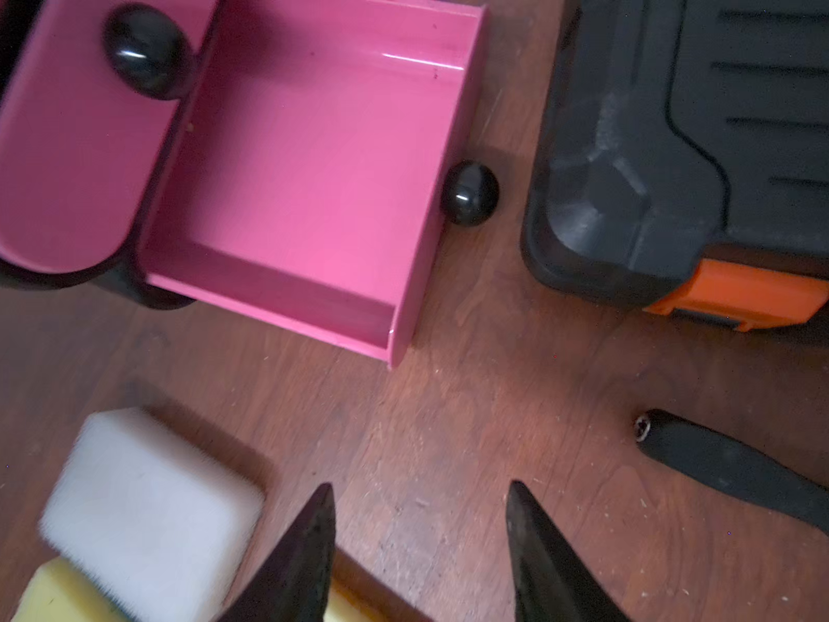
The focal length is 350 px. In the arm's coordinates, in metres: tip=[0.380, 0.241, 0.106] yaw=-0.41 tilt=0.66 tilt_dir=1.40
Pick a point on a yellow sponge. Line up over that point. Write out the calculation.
Yellow sponge: pixel (62, 597)
Where the gripper would land: (456, 438)
Offset right in the picture ≈ -0.217 m
Offset up in the picture ≈ -0.085 m
Picture right, in the arm's axes = (cos(yaw), sin(yaw)) = (cos(-0.41), sin(-0.41)) = (0.917, -0.399)
Picture up, in the arm's axes = (-sin(yaw), cos(yaw)) = (0.399, 0.917)
Move = offset right * picture right + offset up * picture up = -0.217 * (0.917, -0.399) + (-0.085) * (0.399, 0.917) = (-0.233, 0.009) m
Target = tip + move = (0.380, 0.241) + (-0.233, 0.009) = (0.147, 0.250) m
Length of the move = sqrt((-0.233)^2 + 0.009^2) = 0.233 m
Lined up already (within 0.02 m)? 0.233 >= 0.02, so no
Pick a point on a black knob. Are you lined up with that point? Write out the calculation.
Black knob: pixel (469, 197)
Where the gripper would land: (456, 438)
Offset right in the picture ≈ 0.010 m
Offset up in the picture ≈ 0.112 m
Picture right, in the arm's axes = (cos(yaw), sin(yaw)) = (cos(-0.41), sin(-0.41)) = (0.917, -0.399)
Picture up, in the arm's axes = (-sin(yaw), cos(yaw)) = (0.399, 0.917)
Move = offset right * picture right + offset up * picture up = 0.010 * (0.917, -0.399) + 0.112 * (0.399, 0.917) = (0.054, 0.099) m
Target = tip + move = (0.380, 0.241) + (0.054, 0.099) = (0.434, 0.340) m
Length of the move = sqrt(0.054^2 + 0.099^2) = 0.113 m
Lined up (within 0.02 m)? 0.113 >= 0.02, so no
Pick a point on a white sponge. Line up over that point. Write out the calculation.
White sponge: pixel (152, 514)
Where the gripper would land: (456, 438)
Offset right in the picture ≈ -0.167 m
Offset up in the picture ≈ -0.042 m
Picture right, in the arm's axes = (cos(yaw), sin(yaw)) = (cos(-0.41), sin(-0.41)) = (0.917, -0.399)
Picture up, in the arm's axes = (-sin(yaw), cos(yaw)) = (0.399, 0.917)
Move = offset right * picture right + offset up * picture up = -0.167 * (0.917, -0.399) + (-0.042) * (0.399, 0.917) = (-0.170, 0.028) m
Target = tip + move = (0.380, 0.241) + (-0.170, 0.028) = (0.210, 0.269) m
Length of the move = sqrt((-0.170)^2 + 0.028^2) = 0.172 m
Lined up already (within 0.02 m)? 0.172 >= 0.02, so no
